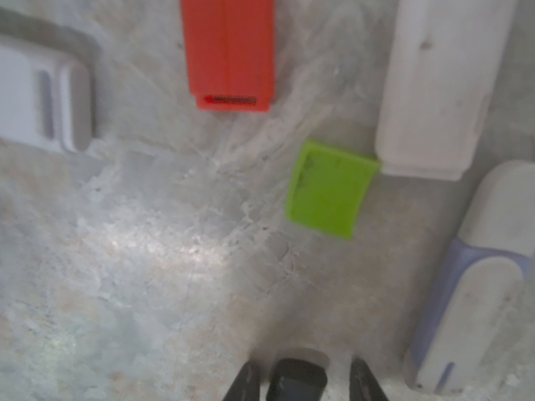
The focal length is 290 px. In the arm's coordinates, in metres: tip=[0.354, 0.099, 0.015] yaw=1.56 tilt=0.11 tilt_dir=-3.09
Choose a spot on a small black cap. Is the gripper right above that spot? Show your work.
Small black cap: at (295, 389)
Where the gripper would land: (306, 373)
Offset right in the picture ≈ -0.003 m
Offset up in the picture ≈ -0.001 m
Picture right, in the arm's axes = (cos(yaw), sin(yaw)) = (cos(1.56), sin(1.56)) = (0.011, 1.000)
Picture up, in the arm's axes = (-sin(yaw), cos(yaw)) = (-1.000, 0.011)
Move = offset right × picture right + offset up × picture up = -0.003 × (0.011, 1.000) + (-0.001) × (-1.000, 0.011) = (0.001, -0.003) m
Goal = tip + move = (0.354, 0.099) + (0.001, -0.003) = (0.355, 0.096) m
Length of the move = √(0.001² + (-0.003)²) = 0.003 m
Lined up (within 0.02 m)? 0.003 < 0.02, so yes
